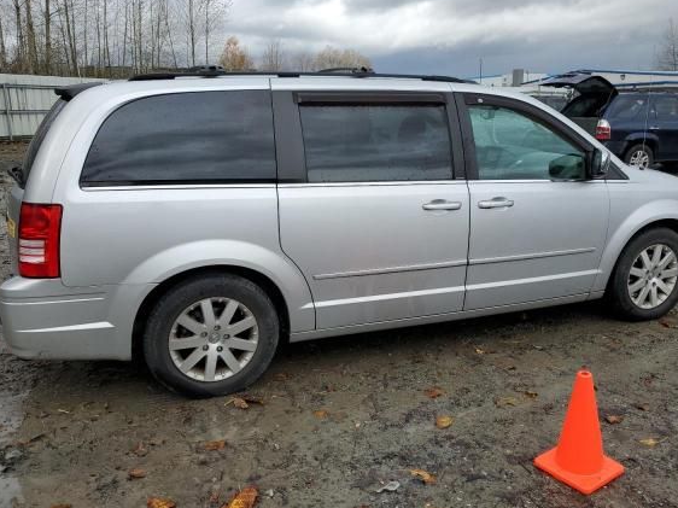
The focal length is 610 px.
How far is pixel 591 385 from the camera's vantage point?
277 cm

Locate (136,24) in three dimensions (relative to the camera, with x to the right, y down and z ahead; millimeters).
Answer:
(-10370, -11760, 31391)

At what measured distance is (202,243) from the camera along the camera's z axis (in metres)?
3.32

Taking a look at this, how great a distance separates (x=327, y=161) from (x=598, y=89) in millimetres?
9963

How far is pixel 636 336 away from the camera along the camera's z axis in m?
4.50

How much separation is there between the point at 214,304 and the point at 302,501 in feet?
4.08

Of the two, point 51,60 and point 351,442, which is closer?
point 351,442

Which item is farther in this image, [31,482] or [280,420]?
[280,420]

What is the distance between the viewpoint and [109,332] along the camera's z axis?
10.8ft

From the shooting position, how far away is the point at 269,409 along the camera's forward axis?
3471 mm

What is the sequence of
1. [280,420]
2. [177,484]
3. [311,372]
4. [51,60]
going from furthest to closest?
1. [51,60]
2. [311,372]
3. [280,420]
4. [177,484]

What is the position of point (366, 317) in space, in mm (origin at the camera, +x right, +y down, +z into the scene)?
(170, 401, 3826)

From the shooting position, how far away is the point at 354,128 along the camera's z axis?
374 centimetres

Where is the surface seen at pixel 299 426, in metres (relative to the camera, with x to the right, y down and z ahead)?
(-0.21, 0.93, 3.29)

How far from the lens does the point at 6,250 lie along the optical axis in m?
6.95

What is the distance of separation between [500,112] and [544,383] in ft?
5.96

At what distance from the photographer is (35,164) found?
10.5ft

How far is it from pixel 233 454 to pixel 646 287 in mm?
3391

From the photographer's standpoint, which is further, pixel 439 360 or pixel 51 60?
pixel 51 60

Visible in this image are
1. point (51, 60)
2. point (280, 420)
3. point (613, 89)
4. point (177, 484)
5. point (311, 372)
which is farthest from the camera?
point (51, 60)

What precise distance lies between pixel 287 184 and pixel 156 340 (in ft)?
3.75

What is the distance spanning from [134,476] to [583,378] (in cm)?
212

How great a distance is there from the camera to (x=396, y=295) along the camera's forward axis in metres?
3.84
